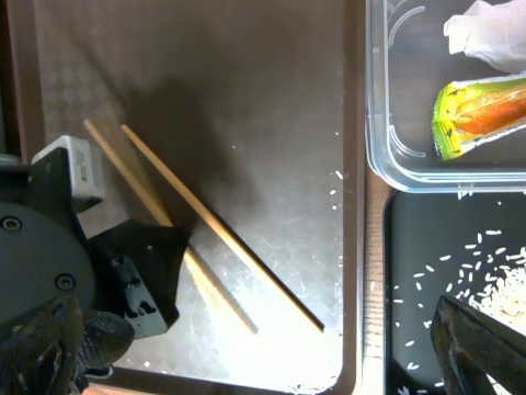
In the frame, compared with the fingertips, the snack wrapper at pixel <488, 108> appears higher.
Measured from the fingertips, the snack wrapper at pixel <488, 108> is 21.1 centimetres away.
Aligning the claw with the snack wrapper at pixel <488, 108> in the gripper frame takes 14.5 centimetres right and 3.0 centimetres up.
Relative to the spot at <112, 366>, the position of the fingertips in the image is higher.
